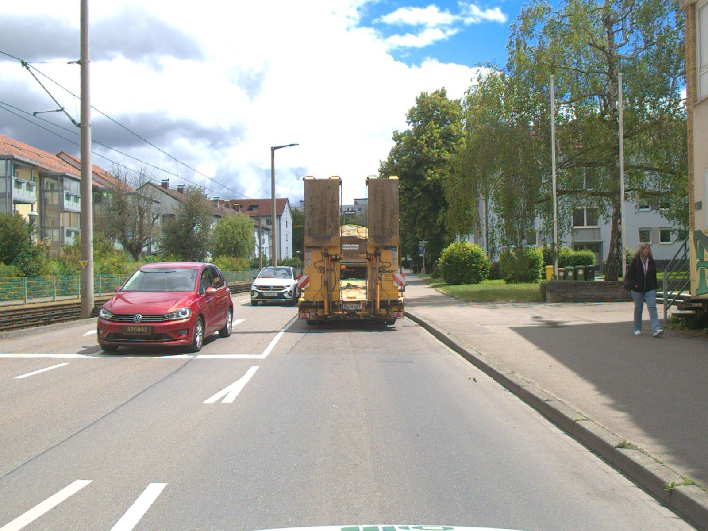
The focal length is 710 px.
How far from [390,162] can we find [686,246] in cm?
5375

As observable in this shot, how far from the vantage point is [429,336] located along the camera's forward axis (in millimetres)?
16254

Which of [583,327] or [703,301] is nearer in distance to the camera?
[703,301]

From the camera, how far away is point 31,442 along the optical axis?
21.2 feet

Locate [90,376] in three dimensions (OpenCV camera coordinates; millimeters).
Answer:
(-3822, 1538, 10410)

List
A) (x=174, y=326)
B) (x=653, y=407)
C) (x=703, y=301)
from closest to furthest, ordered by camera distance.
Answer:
1. (x=653, y=407)
2. (x=174, y=326)
3. (x=703, y=301)

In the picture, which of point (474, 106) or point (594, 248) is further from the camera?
point (594, 248)

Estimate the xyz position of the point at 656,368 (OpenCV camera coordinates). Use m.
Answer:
(4.10, 1.33, 9.66)

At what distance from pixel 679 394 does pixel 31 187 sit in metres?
47.3

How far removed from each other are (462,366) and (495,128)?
18.7 meters

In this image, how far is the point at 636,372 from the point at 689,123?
10.1 m

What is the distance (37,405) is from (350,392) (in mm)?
3692

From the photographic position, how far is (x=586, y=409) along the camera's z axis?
24.0ft

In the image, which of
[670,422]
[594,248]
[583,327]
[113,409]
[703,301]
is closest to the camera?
[670,422]

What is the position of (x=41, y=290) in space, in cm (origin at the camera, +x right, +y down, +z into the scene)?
(-1577, 122, 3622)

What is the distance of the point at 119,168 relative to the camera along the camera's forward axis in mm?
53746

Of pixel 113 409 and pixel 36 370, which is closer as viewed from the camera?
pixel 113 409

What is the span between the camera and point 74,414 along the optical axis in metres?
7.72

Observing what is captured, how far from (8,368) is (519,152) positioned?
21.4 meters

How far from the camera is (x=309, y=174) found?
1640 centimetres

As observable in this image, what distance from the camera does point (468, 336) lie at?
48.4ft

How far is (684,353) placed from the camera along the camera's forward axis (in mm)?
11025

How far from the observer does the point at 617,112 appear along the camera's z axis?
2954 cm
